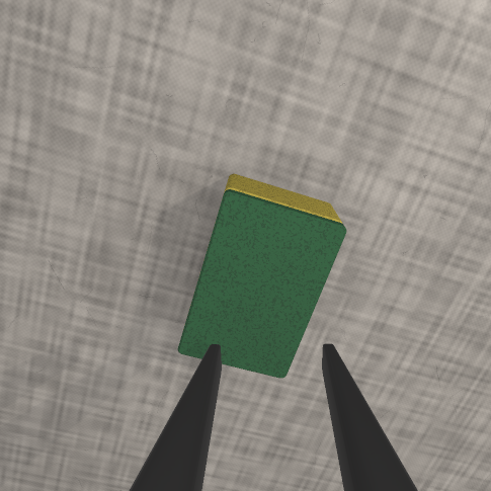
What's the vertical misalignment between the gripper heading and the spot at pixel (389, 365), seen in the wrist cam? 7.6 cm down
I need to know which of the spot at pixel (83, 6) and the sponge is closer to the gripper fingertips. the sponge
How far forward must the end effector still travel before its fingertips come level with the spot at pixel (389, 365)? roughly 8.3 cm
